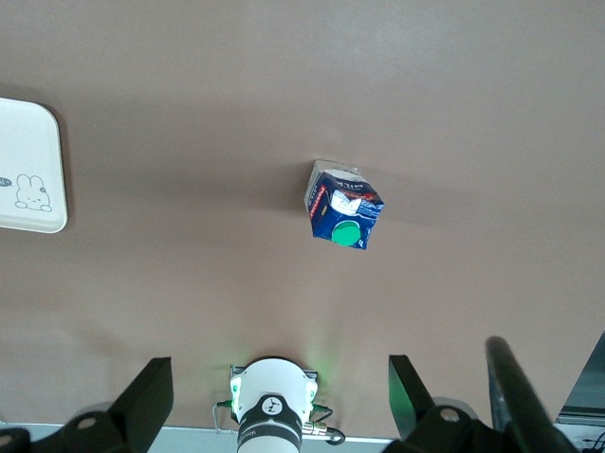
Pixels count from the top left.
[request] Estimate the distance that separates the spot at x=301, y=196 and the milk near x=344, y=208. Measure in centimetres.
[reply] Approx. 21.5cm.
[request] What's the camera depth reading for the milk near x=344, y=208 (centimetres)?
[reply] Approx. 42.0cm.
[request] Can you tell how far the spot at x=301, y=196 is from the camera (centimetres)?
[reply] Approx. 62.8cm.
